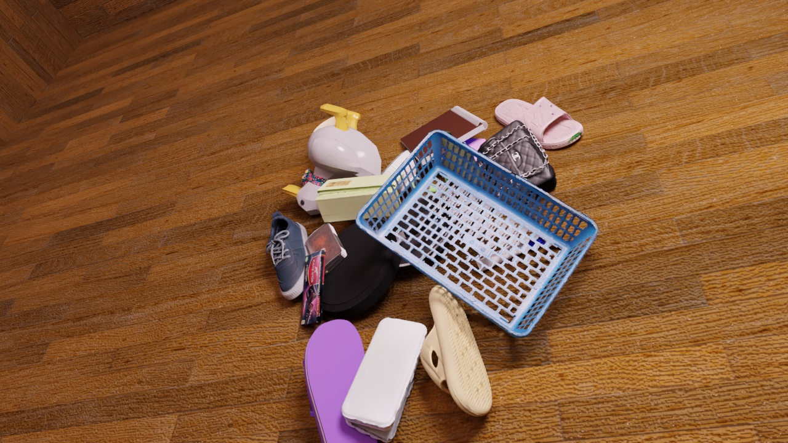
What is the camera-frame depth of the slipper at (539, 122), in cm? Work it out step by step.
Edges: (505, 100), (576, 141)
True span parallel to the image plane ≈ 18.6 cm
Span in the image = √((576 - 505)² + (141 - 100)²) = 82 px
Focal length ≈ 560 px
Depth = focal length · true span / span in the image = 560 · 18.6 / 82 = 127.0 cm
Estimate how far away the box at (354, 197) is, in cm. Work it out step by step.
Edges: (318, 189), (384, 182)
True span parallel to the image plane ≈ 14.6 cm
Span in the image = √((384 - 318)² + (189 - 182)²) = 66 px
Depth = focal length · true span / span in the image = 560 · 14.6 / 66 = 123.9 cm
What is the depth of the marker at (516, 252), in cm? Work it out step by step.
Edges: (484, 265), (540, 237)
True span parallel to the image plane ≈ 11.9 cm
Span in the image = √((540 - 484)² + (265 - 237)²) = 63 px
Depth = focal length · true span / span in the image = 560 · 11.9 / 63 = 105.8 cm
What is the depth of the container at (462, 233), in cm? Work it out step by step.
Edges: (396, 170), (563, 285)
True span parallel to the image plane ≈ 37.0 cm
Span in the image = √((563 - 396)² + (285 - 170)²) = 203 px
Depth = focal length · true span / span in the image = 560 · 37.0 / 203 = 102.1 cm
